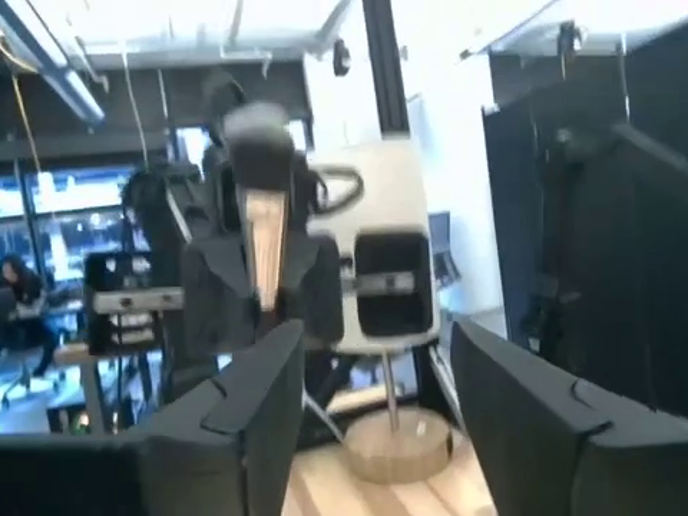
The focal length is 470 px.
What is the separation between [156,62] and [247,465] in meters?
4.729

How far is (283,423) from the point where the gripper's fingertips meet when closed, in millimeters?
35

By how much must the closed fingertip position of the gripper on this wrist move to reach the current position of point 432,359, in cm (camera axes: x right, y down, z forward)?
(13.0, 14.0, 62.6)

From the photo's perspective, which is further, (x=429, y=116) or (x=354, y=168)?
(x=429, y=116)

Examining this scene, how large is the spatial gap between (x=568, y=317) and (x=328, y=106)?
3955 millimetres

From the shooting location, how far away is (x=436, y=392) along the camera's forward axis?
2.392 ft

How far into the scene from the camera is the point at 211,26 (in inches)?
149.12

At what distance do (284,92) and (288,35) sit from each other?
529 mm

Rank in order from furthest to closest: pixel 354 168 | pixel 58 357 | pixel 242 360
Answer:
pixel 58 357 > pixel 354 168 > pixel 242 360

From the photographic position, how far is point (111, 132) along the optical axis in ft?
13.629

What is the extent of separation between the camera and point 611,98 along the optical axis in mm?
2223

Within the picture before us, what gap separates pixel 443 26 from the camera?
155.91 inches

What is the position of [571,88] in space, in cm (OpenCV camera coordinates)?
(118.0, -88.2, 241.9)

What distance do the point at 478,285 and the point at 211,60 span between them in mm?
3208

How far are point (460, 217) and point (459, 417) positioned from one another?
3.708 m

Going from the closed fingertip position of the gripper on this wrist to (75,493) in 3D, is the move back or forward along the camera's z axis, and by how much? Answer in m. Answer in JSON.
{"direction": "back", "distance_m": 0.073}

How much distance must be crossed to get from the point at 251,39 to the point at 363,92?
109.0 centimetres

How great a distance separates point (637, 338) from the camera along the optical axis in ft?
7.716

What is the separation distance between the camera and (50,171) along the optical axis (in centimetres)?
402.1

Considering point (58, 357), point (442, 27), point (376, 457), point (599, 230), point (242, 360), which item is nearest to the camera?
point (242, 360)

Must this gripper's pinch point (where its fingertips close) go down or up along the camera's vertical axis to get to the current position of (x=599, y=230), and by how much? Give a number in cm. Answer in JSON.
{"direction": "up", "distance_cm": 16.6}

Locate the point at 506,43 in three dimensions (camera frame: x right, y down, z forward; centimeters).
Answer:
(131.5, -173.3, 376.6)

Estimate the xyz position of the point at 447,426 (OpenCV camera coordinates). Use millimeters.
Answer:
(143, 233, 640)

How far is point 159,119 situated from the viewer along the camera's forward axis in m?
4.262

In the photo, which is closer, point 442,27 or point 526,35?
point 526,35

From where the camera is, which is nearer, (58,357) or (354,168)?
(354,168)

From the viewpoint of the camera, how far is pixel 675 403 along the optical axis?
2.222 metres
